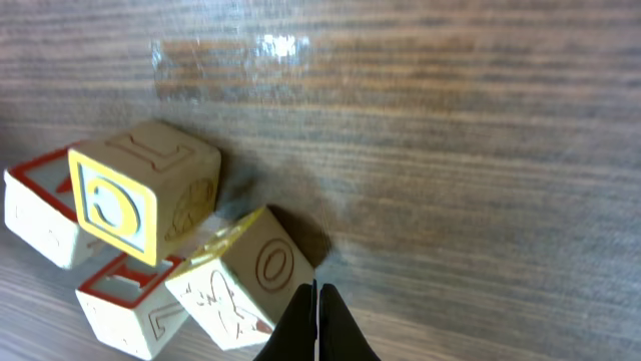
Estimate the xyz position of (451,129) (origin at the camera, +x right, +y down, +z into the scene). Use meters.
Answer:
(0.034, -0.013, 0.081)

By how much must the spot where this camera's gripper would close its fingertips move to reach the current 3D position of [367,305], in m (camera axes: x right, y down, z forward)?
(0.018, 0.011, 0.023)

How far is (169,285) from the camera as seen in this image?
3.91 inches

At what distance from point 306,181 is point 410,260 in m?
0.041

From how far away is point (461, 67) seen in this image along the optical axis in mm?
75

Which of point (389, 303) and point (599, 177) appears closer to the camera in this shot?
point (599, 177)

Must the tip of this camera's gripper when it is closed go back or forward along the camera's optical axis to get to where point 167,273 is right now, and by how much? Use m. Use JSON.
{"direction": "forward", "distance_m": 0.038}

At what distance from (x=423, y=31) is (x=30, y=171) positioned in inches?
4.99

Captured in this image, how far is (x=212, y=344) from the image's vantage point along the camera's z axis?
16.7 cm

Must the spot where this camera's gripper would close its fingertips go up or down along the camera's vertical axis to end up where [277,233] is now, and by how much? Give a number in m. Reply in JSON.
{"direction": "up", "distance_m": 0.017}

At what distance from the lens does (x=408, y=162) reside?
0.089 metres

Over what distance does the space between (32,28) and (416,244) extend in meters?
0.149

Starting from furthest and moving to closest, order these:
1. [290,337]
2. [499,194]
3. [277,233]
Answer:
[277,233], [499,194], [290,337]

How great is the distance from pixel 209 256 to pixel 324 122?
51 mm

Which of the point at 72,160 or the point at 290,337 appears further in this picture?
the point at 72,160

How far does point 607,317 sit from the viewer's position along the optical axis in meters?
0.090

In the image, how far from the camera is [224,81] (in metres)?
0.096

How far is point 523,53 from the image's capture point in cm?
7.0

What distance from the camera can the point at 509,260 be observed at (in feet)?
0.300

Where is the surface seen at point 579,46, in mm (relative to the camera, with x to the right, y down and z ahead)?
(54, -27, 66)

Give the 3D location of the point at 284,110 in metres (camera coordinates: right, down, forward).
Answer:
(-0.009, -0.020, 0.094)

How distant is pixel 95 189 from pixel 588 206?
12.9 centimetres

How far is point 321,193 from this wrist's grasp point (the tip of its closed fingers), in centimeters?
3.2

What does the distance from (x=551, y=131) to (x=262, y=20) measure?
0.075 meters

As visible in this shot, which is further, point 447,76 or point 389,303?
point 389,303

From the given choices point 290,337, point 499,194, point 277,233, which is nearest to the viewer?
point 290,337

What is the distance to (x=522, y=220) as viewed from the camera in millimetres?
85
